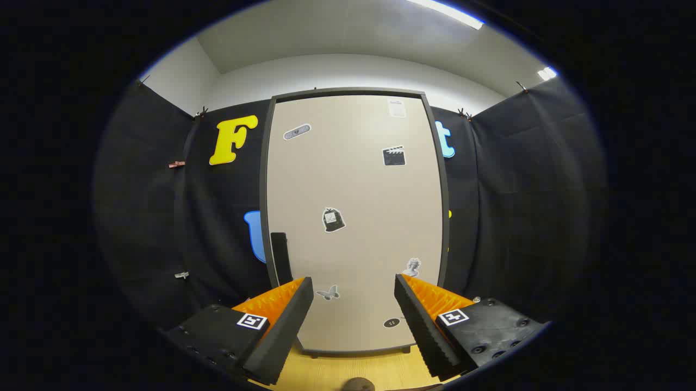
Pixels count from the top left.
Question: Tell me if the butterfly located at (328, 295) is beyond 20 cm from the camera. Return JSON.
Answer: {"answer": true}

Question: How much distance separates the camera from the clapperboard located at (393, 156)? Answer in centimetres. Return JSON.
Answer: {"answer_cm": 33.2}

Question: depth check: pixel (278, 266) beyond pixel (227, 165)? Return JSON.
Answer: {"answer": false}

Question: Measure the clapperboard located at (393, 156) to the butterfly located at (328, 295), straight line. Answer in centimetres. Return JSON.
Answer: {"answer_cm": 35.1}

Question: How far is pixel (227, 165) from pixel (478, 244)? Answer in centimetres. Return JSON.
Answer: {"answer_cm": 150.8}

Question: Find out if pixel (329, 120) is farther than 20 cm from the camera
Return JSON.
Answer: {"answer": true}

